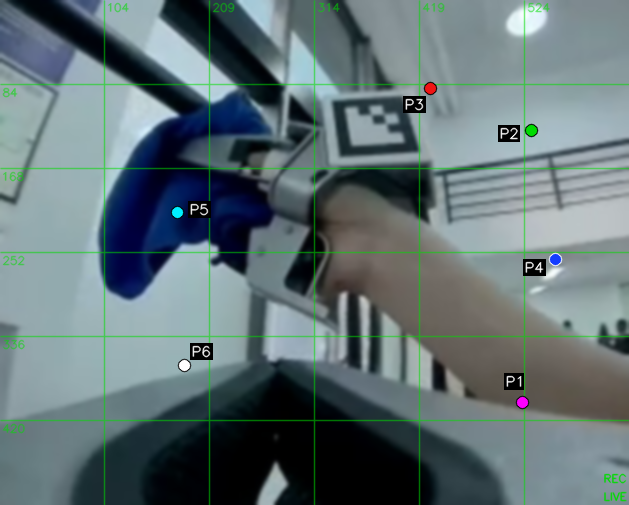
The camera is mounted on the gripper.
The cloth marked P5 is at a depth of 0.25 metres.
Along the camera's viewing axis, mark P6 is 1.15 metres out.
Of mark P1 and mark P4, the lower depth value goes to mark P1.
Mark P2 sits 4.53 metres from the camera.
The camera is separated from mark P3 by 4.60 metres.
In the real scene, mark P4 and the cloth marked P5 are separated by 5.57 metres, point to point.
